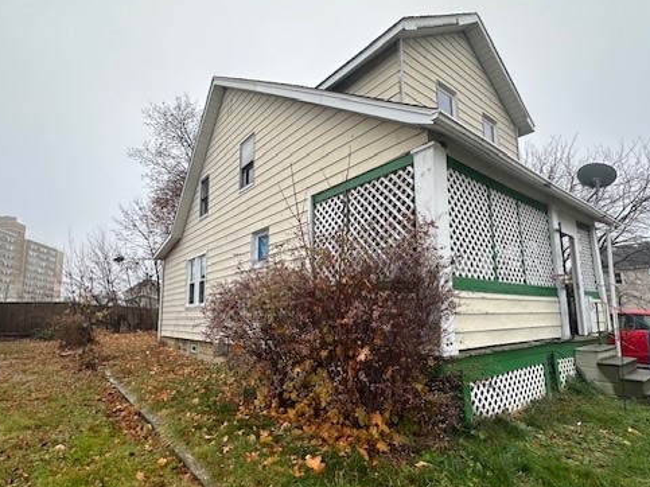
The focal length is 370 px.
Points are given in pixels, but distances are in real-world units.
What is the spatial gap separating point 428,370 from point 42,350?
42.3 feet

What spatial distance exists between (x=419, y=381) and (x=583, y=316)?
594 centimetres

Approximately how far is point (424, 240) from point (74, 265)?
21.2 metres

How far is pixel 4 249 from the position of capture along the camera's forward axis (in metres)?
24.4

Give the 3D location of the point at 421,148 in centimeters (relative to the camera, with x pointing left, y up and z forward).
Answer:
(-121, 118, 480)

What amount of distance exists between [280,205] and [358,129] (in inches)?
96.2

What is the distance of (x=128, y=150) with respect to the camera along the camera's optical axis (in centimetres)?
2323

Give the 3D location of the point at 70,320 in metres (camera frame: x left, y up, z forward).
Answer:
(7.60, -2.32, 10.81)

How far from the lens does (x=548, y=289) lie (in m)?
6.94

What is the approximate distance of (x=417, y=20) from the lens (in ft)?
23.2

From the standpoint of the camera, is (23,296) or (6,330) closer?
(6,330)

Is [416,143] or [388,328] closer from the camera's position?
[388,328]

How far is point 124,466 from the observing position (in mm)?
3464

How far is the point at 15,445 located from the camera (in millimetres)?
3864

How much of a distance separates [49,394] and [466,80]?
10475 millimetres

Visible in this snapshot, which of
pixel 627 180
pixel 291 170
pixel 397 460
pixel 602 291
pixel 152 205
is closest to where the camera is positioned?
pixel 397 460

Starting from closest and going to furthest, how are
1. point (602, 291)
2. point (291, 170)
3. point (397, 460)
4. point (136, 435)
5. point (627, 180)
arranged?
point (397, 460) → point (136, 435) → point (291, 170) → point (602, 291) → point (627, 180)

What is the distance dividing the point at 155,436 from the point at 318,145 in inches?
203

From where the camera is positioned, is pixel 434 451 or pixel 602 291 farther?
pixel 602 291

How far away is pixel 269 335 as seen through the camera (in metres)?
4.33

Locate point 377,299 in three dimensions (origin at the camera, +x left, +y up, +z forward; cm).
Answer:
(-51, -55, 365)

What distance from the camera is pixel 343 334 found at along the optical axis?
3.68 metres

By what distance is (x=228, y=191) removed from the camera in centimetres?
999
